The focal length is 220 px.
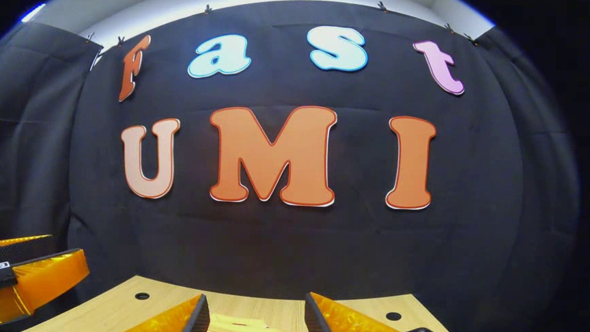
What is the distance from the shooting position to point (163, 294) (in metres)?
0.507

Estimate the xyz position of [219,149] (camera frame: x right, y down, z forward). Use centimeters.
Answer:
(-21.3, -5.7, 60.4)

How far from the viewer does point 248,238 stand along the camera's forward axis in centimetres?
59.7

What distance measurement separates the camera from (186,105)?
24.35 inches

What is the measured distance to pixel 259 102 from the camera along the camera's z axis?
609 mm

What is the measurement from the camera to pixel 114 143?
0.630 meters

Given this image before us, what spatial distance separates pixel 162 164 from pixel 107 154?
11.37 inches

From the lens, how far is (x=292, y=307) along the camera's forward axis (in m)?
0.554

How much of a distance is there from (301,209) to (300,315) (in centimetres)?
36.3

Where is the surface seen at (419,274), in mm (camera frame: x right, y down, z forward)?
(463, 387, 590)

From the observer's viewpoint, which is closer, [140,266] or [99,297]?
[99,297]

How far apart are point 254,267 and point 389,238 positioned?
43.0cm

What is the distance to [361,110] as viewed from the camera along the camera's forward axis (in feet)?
1.963

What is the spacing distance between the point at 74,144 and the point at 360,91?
1.057m

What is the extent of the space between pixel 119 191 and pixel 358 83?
0.925 metres

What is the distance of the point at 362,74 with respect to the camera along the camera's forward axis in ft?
1.989

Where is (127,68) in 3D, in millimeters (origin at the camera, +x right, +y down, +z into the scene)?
(-652, -518, 639)

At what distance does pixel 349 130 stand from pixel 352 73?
0.213 m

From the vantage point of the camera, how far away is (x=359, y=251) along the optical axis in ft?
1.940
